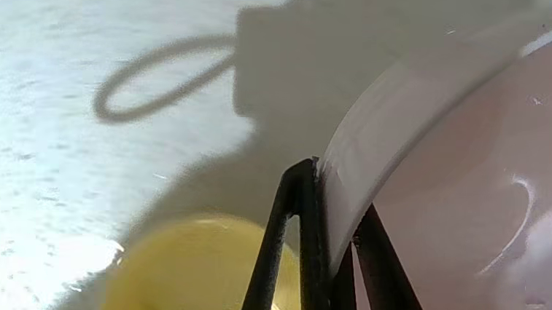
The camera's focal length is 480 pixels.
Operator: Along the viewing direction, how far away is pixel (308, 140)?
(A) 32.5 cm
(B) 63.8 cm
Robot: (A) 32.5 cm
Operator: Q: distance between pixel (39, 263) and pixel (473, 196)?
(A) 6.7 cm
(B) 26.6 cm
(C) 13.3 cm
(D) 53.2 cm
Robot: (B) 26.6 cm
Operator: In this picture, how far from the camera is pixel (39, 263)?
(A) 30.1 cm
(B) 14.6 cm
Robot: (A) 30.1 cm
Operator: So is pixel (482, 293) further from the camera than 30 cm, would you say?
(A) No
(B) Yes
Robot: (A) No
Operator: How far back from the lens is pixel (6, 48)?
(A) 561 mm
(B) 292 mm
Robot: (B) 292 mm
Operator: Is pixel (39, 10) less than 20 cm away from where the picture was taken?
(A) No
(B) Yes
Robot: (A) No
